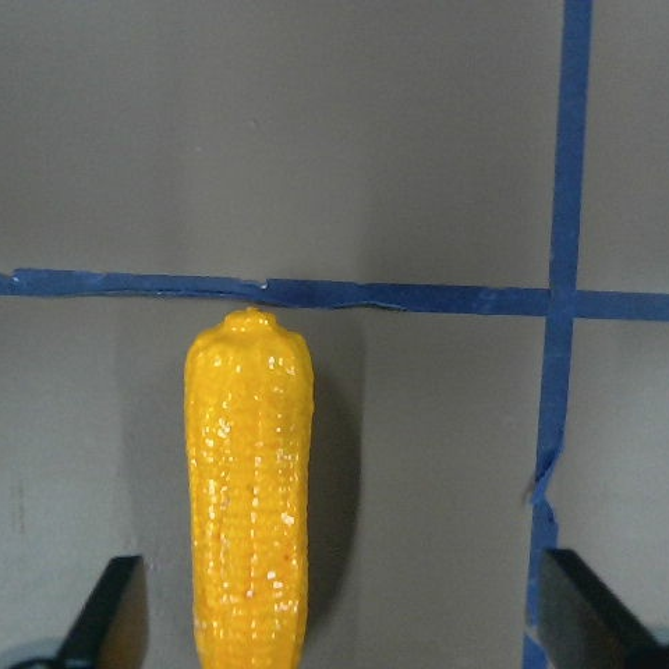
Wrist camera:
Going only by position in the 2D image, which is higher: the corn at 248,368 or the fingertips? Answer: In the 2D image, the corn at 248,368 appears higher than the fingertips.
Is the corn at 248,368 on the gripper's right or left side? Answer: Left for the corn at 248,368.
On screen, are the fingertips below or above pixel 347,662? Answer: In the image, the fingertips are above pixel 347,662.
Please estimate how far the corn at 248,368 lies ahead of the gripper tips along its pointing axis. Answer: 4.0 centimetres or so.
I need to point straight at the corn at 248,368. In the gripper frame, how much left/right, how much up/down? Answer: It's 2.5 centimetres left and 4.5 centimetres up in the gripper's frame.
